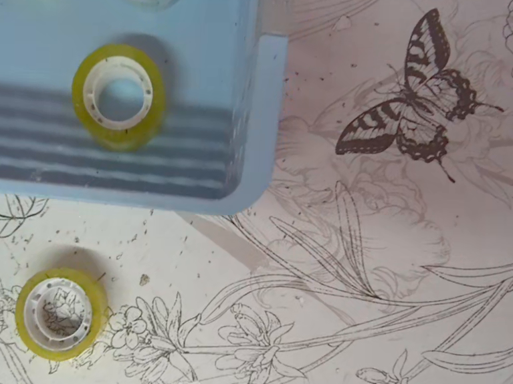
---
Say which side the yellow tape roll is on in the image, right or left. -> Left
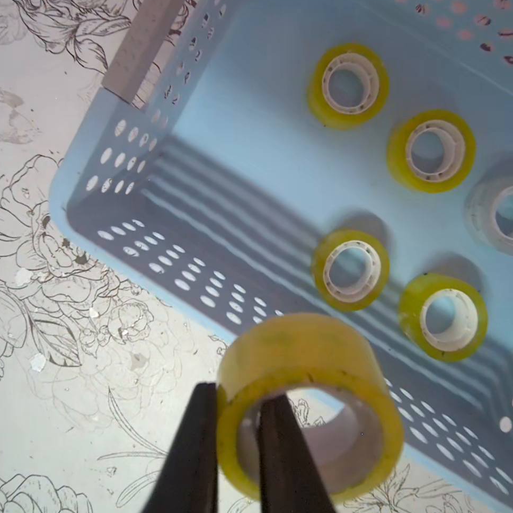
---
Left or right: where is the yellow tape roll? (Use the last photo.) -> Right
